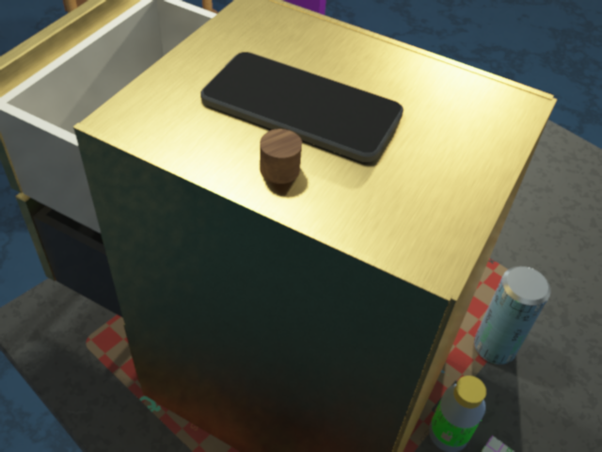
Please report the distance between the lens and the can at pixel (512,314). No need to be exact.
29 in.

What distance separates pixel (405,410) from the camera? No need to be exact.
19 in.

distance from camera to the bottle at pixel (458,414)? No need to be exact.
27 in.

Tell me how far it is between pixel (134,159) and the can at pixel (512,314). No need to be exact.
19 in.

